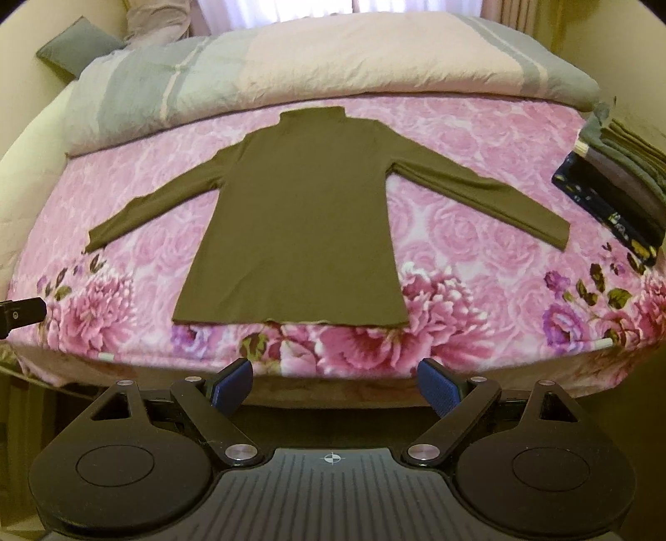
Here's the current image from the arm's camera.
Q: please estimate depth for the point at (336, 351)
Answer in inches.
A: 18.2 inches.
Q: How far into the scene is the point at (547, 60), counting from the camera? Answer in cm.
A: It's 66.0 centimeters away.
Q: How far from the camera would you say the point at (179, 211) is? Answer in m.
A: I'd estimate 0.645 meters.
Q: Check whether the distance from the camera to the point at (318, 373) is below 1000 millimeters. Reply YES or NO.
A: YES
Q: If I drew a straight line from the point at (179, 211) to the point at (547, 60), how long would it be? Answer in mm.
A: Approximately 1248 millimeters.
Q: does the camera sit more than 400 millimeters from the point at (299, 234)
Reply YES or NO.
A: YES
